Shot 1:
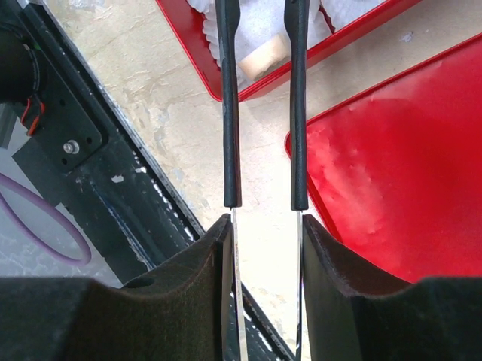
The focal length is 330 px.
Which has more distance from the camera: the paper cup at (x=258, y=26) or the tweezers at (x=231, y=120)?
The farther one is the paper cup.

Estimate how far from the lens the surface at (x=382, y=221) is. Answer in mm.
About 252 millimeters from the camera.

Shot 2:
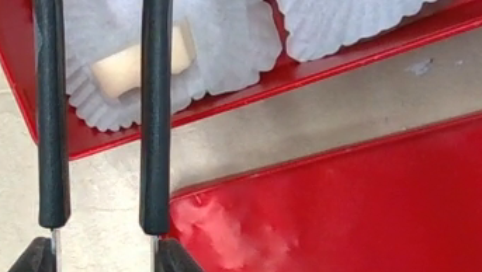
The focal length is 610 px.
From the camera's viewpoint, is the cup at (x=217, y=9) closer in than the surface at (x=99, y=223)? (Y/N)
Y.

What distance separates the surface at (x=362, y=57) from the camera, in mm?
190 millimeters or so.

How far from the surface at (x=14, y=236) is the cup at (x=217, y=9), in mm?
It's about 136 millimeters.

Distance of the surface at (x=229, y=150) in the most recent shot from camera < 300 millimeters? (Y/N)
Y.

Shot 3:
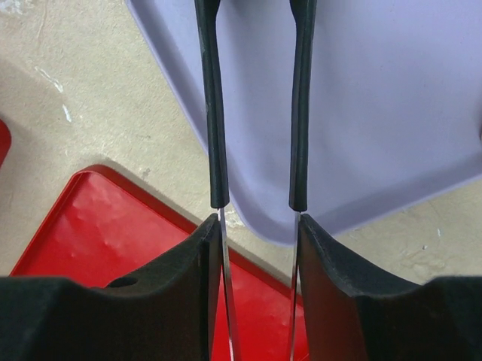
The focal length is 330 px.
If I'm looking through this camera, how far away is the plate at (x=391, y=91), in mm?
About 169 millimeters.

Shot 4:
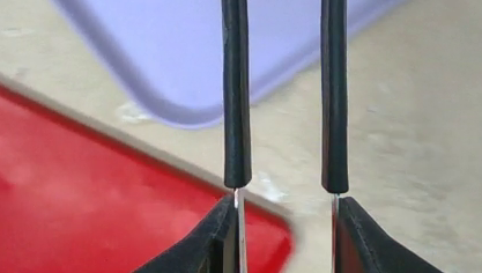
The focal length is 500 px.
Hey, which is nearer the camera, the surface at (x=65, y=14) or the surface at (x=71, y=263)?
The surface at (x=65, y=14) is closest.

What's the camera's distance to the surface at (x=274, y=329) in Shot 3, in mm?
Somewhere near 229 millimeters.

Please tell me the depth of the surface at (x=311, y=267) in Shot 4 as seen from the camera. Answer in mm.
It's 291 millimeters away.

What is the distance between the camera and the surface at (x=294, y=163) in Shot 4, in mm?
Its depth is about 274 millimeters.

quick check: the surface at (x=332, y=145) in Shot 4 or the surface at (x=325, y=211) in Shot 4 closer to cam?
Closer: the surface at (x=332, y=145) in Shot 4

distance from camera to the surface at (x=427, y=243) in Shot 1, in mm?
It's 245 millimeters away.

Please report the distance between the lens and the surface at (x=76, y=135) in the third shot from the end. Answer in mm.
Maybe 213 millimeters.

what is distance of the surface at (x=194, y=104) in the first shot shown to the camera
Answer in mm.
Roughly 279 millimeters.

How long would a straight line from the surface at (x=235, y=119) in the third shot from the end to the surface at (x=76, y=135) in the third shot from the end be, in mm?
62 millimeters or so.

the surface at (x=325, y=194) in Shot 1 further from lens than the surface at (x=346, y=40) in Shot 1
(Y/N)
Y.

